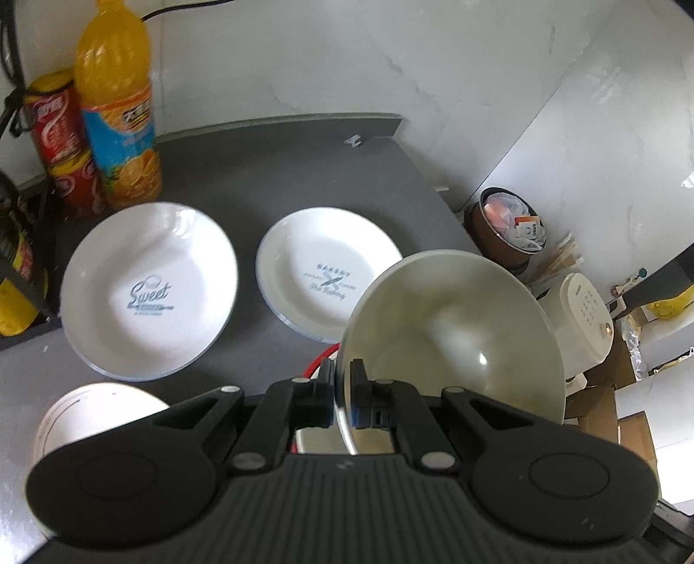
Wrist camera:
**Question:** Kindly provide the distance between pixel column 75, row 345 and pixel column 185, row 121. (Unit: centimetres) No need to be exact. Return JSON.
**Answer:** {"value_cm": 31}

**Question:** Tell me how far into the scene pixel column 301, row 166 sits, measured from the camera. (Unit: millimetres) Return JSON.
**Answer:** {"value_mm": 453}

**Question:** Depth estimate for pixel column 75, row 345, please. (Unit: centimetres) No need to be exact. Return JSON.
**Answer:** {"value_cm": 22}

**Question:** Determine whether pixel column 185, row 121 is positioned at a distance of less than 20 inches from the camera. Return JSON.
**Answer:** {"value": true}

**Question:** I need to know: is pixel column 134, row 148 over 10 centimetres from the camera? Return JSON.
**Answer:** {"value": true}

